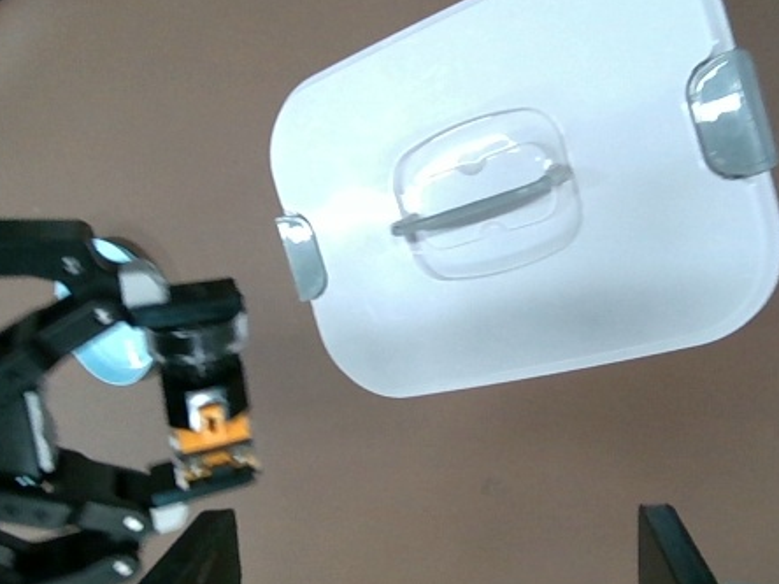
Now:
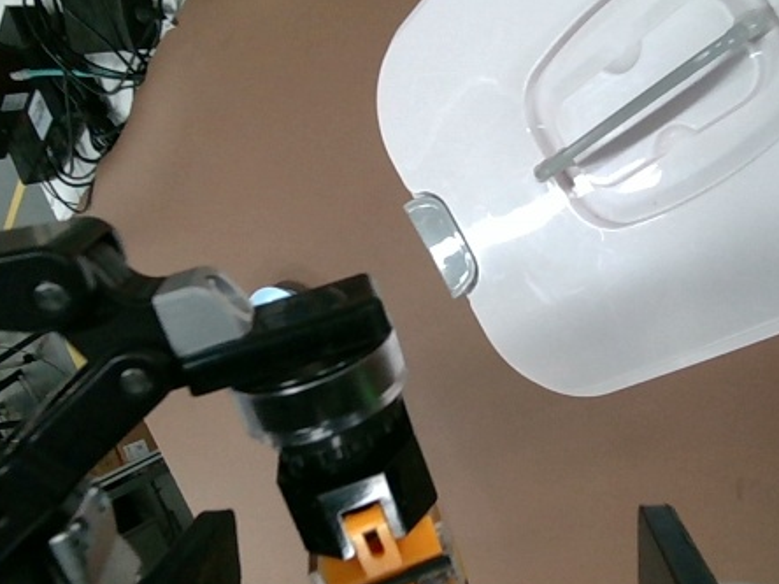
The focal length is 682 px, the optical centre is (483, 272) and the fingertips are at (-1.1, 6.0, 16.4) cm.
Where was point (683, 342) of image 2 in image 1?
[469, 370]
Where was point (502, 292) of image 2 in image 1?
[342, 305]
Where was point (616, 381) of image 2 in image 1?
[415, 388]
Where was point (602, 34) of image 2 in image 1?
[460, 143]
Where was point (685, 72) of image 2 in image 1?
[509, 194]
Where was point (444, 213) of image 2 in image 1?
[310, 235]
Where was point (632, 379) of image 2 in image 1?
[426, 389]
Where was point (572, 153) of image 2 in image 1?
[424, 224]
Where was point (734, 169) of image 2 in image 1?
[528, 261]
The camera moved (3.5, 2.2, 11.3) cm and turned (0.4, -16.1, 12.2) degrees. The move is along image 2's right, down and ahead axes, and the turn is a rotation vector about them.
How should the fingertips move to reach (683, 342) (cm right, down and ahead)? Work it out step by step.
In image 1: (469, 370)
Lens distortion: small, but the point shifts too little to triangulate reliably
Depth by eye ≈ 33.6 cm
Right of the camera = (x − centre x) × depth ÷ focal length = (683 − 483) × 33.6 ÷ 682 = 9.9 cm
Down from the camera = (y − centre y) × depth ÷ focal length = (342 − 272) × 33.6 ÷ 682 = 3.4 cm
Offset = (right, down, depth) − fingertips = (9.9, 3.4, 33.6) − (-1.1, 6.0, 16.4) = (11.0, -2.6, 17.2) cm
Would closing now pinch that exact spot? no
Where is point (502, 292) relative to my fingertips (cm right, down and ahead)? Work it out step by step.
In image 1: (342, 305)
Lens distortion: small
Without the rotation = (342, 305) rotated by (-0.4, 16.1, -12.2) degrees = (545, 318)
Parallax in x = 545 − 502 = 43 px
Pixels from centre = 545 − 483 = 62 px
Depth = (focal length × move right − pixels from centre × move ahead) ÷ parallax = (682 × 3.5 − 62 × 11.3) ÷ 43 = (2387 − 700.6) ÷ 43 = 1686.4 ÷ 43 = 39.2 cm
Right of the camera = (x − centre x) × depth ÷ focal length = (502 − 483) × 39.2 ÷ 682 = 1.1 cm
Down from the camera = (y − centre y) × depth ÷ focal length = (292 − 272) × 39.2 ÷ 682 = 1.1 cm
Offset = (right, down, depth) − fingertips = (1.1, 1.1, 39.2) − (-1.1, 6.0, 16.4) = (2.2, -4.9, 22.8) cm
Would closing now pinch that exact spot? no
